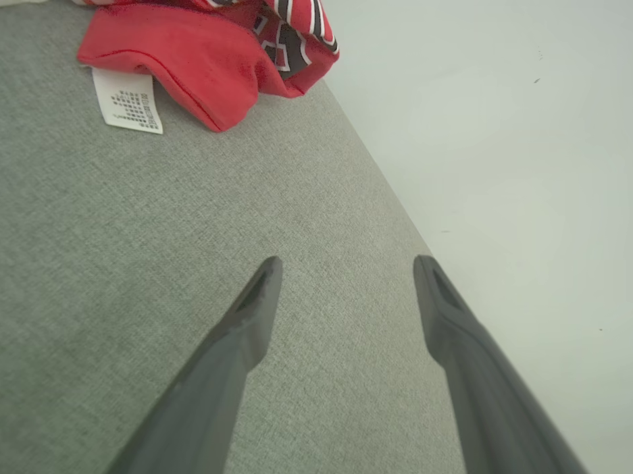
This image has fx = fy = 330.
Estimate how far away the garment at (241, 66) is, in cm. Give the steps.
Actual span ≈ 13.5 cm
Edge pixels: (91, 66), (332, 66)
Apparent span = 332 − 91 = 241 px
Depth = focal length × actual span ÷ apparent span = 330 × 13.5 ÷ 241 = 18.5 cm
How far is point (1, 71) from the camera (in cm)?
12.2
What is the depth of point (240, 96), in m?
0.20
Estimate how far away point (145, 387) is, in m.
0.13
